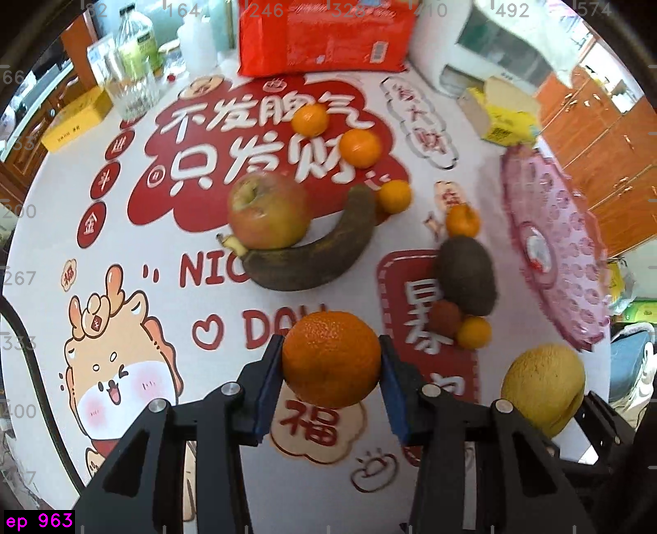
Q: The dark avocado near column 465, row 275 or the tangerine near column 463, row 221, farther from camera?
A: The tangerine
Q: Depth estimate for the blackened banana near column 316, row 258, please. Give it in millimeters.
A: About 192 millimetres
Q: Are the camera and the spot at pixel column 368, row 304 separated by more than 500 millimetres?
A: No
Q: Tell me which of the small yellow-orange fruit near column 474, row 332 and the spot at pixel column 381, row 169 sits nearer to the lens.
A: The small yellow-orange fruit near column 474, row 332
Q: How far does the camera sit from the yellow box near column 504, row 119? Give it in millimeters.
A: About 267 millimetres
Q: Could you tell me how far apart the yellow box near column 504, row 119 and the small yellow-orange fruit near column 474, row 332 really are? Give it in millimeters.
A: About 344 millimetres
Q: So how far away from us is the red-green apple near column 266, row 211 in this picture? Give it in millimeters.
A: About 167 millimetres
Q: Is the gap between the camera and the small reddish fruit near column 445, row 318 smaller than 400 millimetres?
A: Yes
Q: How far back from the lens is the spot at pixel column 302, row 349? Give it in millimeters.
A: About 97 millimetres
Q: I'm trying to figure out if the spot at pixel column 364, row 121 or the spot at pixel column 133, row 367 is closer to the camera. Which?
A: The spot at pixel column 133, row 367
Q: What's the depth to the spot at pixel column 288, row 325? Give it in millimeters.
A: About 204 millimetres
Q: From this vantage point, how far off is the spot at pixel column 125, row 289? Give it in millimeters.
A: About 192 millimetres
